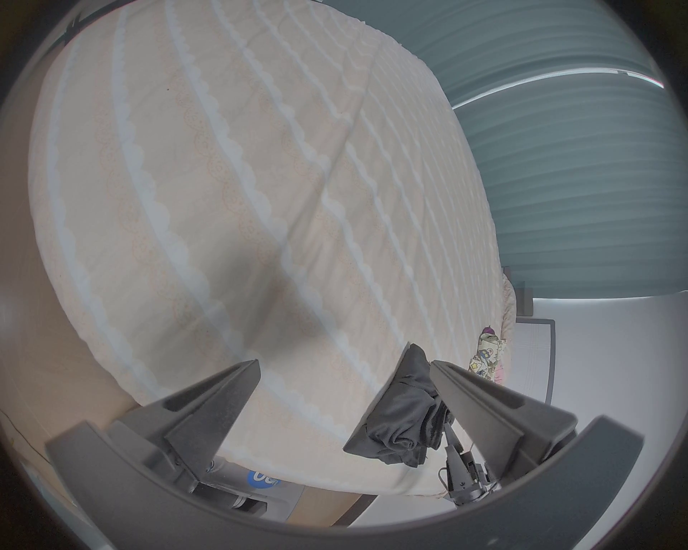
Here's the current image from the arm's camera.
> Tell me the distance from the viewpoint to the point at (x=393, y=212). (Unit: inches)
10.2 in
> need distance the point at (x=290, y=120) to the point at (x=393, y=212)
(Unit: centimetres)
17.9 cm
